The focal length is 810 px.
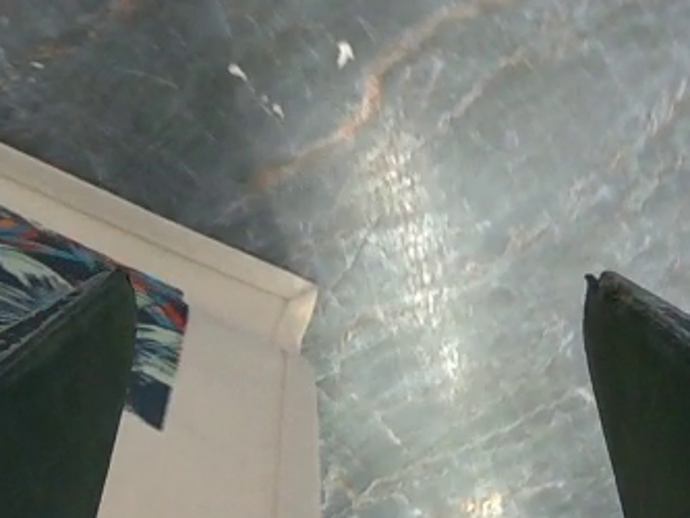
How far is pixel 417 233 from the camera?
379mm

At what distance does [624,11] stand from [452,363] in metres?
0.184

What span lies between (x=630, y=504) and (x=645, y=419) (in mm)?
17

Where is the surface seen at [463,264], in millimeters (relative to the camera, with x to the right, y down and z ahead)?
(57, 2, 386)

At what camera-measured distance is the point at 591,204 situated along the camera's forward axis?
1.238 ft

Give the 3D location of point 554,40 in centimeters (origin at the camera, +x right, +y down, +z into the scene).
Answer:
(9.3, -9.7, 35.0)

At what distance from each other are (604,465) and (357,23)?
262 millimetres

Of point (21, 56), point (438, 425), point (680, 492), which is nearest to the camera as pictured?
point (680, 492)

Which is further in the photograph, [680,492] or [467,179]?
[467,179]

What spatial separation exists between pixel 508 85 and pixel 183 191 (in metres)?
0.154

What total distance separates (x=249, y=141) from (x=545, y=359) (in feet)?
0.595

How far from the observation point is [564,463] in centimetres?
42.8

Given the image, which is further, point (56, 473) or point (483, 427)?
point (483, 427)

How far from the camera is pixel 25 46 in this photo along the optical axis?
343 millimetres

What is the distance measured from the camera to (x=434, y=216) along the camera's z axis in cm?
37.7

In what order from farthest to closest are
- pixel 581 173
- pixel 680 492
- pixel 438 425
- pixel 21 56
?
pixel 438 425, pixel 581 173, pixel 21 56, pixel 680 492

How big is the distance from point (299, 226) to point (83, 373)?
0.253m

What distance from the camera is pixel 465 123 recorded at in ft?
1.187

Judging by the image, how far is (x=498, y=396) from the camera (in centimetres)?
41.2

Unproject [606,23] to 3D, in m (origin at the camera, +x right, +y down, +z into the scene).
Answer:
(0.115, -0.104, 0.348)

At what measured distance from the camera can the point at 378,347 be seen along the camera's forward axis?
400 millimetres

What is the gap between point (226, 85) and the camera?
352mm

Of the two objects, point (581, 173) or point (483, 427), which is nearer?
point (581, 173)
